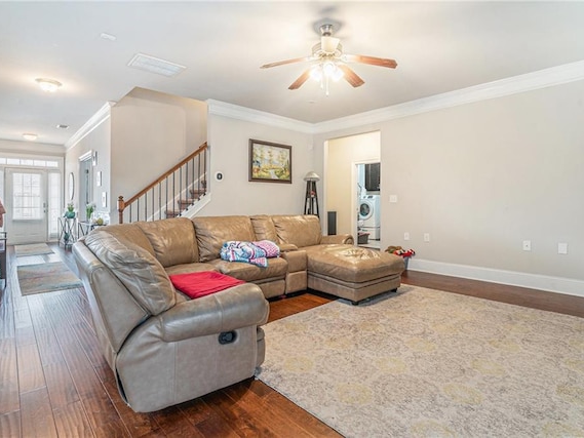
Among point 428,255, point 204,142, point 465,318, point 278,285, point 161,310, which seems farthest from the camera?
point 204,142

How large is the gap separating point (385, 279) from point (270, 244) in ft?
4.61

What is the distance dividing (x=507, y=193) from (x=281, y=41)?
11.6 feet

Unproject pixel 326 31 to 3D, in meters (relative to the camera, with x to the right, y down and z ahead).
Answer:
(0.31, -1.68, 2.94)

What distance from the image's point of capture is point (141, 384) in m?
1.63

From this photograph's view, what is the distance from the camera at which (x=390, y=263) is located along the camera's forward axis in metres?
3.82

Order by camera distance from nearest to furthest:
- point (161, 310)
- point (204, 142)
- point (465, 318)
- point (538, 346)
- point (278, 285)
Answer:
point (161, 310)
point (538, 346)
point (465, 318)
point (278, 285)
point (204, 142)

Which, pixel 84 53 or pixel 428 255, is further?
pixel 428 255

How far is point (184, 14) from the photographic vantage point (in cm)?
276

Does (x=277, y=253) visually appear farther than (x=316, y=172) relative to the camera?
No

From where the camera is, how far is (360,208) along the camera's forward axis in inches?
357

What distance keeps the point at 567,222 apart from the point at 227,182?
15.7ft

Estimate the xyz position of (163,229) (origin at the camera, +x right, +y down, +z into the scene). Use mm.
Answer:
(-1343, 107, 3417)

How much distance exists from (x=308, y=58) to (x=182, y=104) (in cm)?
374

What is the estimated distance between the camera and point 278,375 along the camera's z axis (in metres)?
2.10

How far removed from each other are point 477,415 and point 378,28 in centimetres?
304

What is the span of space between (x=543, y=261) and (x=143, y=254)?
4709mm

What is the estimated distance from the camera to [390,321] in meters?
3.06

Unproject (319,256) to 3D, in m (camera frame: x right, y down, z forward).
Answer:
(0.33, 0.45, 3.92)

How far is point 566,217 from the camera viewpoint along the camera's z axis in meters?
4.02

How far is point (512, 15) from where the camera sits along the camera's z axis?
2814mm

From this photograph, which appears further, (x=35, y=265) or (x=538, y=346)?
(x=35, y=265)

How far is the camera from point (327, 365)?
223cm
